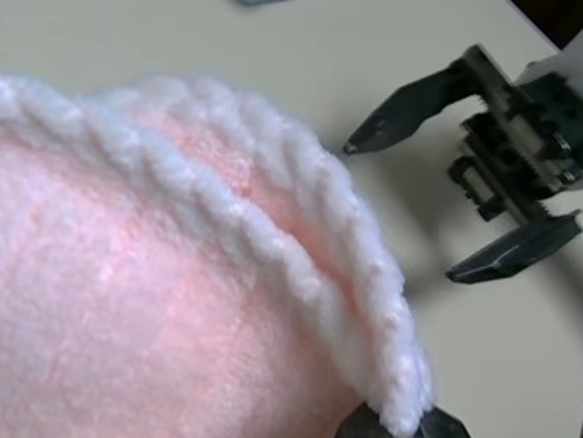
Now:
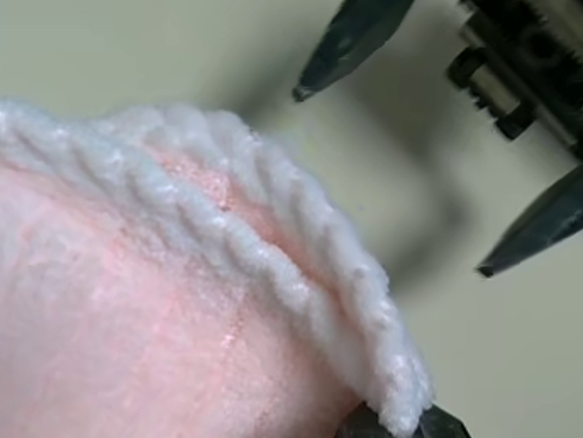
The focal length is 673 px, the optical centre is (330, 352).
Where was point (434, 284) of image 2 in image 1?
[428, 310]
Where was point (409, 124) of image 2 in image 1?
[422, 205]
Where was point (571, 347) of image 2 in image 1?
[522, 375]
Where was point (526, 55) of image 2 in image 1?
[504, 163]
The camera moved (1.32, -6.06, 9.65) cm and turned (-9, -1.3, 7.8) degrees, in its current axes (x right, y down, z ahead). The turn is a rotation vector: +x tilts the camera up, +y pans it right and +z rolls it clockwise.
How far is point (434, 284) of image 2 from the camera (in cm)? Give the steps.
Match in image 1: (428, 310)
Lens distortion: small
With the camera's turn undone = (428, 310) rotated by (9, 1.3, -7.8) degrees = (432, 187)
Disparity in y = 187 − 284 = -97 px
Pixels from centre = 187 − 352 = -165 px
Depth = (focal length × move down − pixels from centre × move ahead) / disparity = (673 × (-6.06) − (-165) × 9.65) / (-97) = (-4078.38 − (-1592.25)) / (-97) = -2486.13 / (-97) = 25.6 cm
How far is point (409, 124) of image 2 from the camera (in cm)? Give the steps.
Match in image 1: (422, 205)
Lens distortion: small
With the camera's turn undone = (422, 205) rotated by (9, 1.3, -7.8) degrees = (413, 76)
Disparity in y = 76 − 124 = -48 px
Pixels from centre = 76 − 352 = -276 px
Depth = (focal length × move down − pixels from centre × move ahead) / disparity = (673 × (-6.06) − (-276) × 9.65) / (-48) = (-4078.38 − (-2663.4)) / (-48) = -1414.98 / (-48) = 29.5 cm
